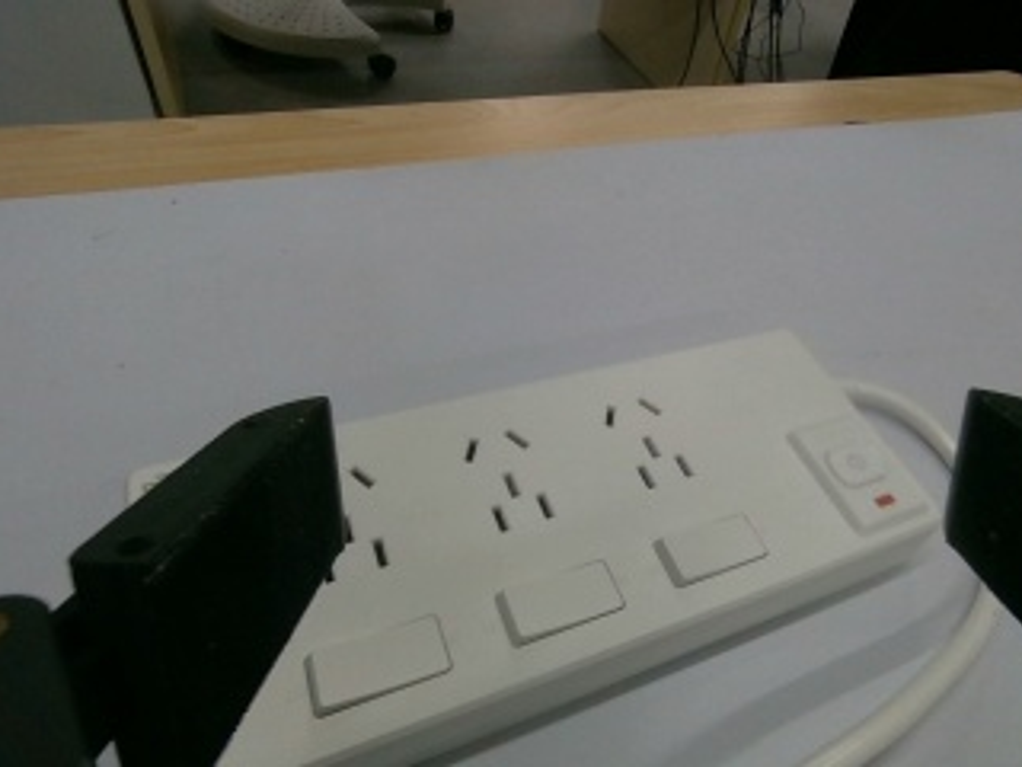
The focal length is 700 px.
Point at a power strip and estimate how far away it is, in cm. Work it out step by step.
Location: (608, 512)
Endpoints: (485, 394), (599, 689)
Size in pixels = sqrt((599 - 485)**2 + (689 - 394)**2) = 316 px
True size ~ 8.8 cm
Distance from the camera = focal length * true size / size in pixels = 700 * 8.8 / 316 = 19.5 cm
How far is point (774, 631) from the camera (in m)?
0.199
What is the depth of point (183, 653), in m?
0.064
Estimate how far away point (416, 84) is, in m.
1.616
